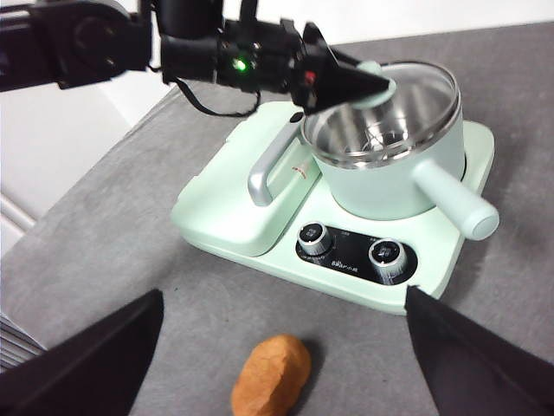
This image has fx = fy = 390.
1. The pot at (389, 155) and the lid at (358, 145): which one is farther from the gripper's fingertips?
The lid.
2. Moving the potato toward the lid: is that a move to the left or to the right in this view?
Right.
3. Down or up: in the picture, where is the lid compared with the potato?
Up.
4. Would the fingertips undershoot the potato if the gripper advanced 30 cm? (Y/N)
N.
